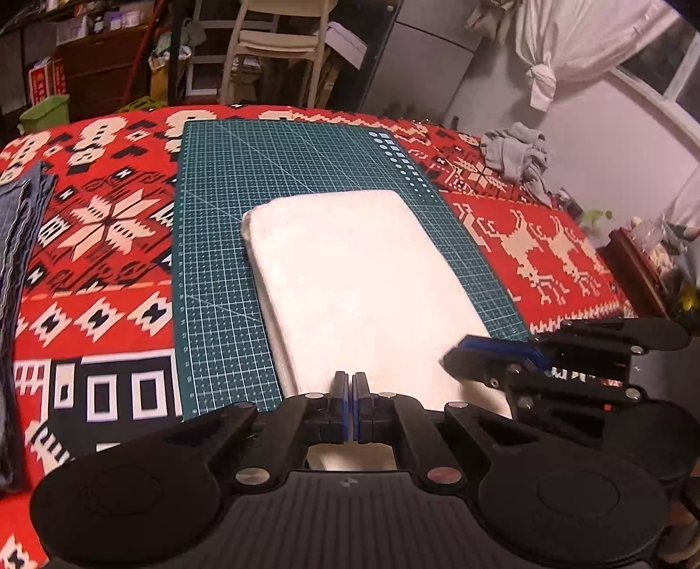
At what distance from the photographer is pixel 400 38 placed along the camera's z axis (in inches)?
44.93

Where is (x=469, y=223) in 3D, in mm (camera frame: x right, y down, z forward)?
(145, -99, 366)

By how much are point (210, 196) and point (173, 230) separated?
53 millimetres

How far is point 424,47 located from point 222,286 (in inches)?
65.26

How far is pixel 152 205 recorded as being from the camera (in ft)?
0.807

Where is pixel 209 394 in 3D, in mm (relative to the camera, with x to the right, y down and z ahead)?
(-84, 53, 177)

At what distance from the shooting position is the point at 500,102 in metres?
1.296

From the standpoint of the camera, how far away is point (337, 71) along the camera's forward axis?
4.398 ft

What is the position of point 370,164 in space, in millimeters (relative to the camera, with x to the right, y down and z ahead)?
(25, -175, 376)

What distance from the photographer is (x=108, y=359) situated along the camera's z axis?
0.544 feet

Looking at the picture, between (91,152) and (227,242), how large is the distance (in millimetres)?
248

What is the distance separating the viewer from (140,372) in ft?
0.558

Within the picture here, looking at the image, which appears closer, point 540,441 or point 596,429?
point 540,441

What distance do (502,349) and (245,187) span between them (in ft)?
0.863

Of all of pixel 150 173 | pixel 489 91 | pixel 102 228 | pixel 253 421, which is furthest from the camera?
pixel 489 91

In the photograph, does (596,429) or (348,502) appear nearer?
(348,502)

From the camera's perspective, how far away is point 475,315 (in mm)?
224

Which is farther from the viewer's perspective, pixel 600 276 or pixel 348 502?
pixel 600 276

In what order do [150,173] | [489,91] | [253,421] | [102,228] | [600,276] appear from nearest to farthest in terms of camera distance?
[253,421]
[102,228]
[150,173]
[600,276]
[489,91]

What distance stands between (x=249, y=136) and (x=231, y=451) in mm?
378

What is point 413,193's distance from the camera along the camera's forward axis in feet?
1.191

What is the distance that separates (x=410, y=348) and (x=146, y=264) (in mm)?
201

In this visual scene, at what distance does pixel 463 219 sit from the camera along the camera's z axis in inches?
14.47
